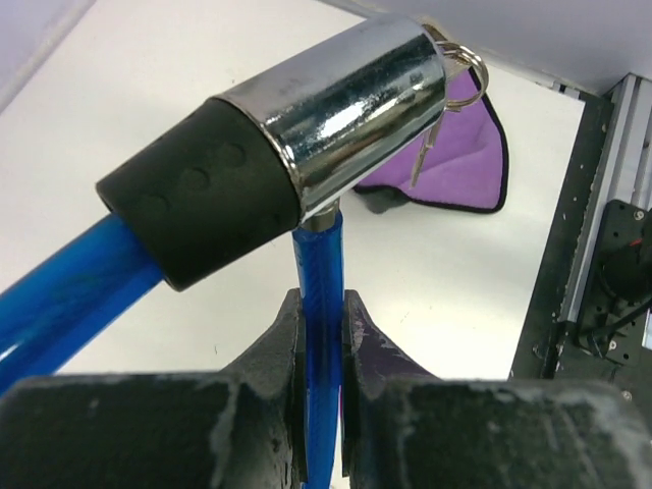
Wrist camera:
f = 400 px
Prompt: Distance of pixel (602, 63) from the lens? Spell it out.
Response: fifty-six centimetres

Prompt: Distance of pixel (117, 88) relative to pixel (115, 32)? Spell it out.
Response: nine centimetres

Prompt: Pixel (560, 329) or pixel (497, 397): which one is farther away from the camera?
Response: pixel (560, 329)

Prompt: I need to know: is pixel (349, 22) over 30 centimetres from the camera? Return a boolean.
Response: true

Prompt: What's the distance between pixel (560, 329) and pixel (349, 22)? Spell it out.
Response: fifty centimetres

Prompt: Distance from camera to pixel (117, 88): does it exceed 100 centimetres? Return a boolean.
Response: false

Prompt: I'm checking: pixel (115, 54) further than 40 centimetres from the camera? Return a boolean.
Response: true

Prompt: Work out how far pixel (602, 63) is from pixel (115, 54). Spell it out.
Response: sixty-eight centimetres

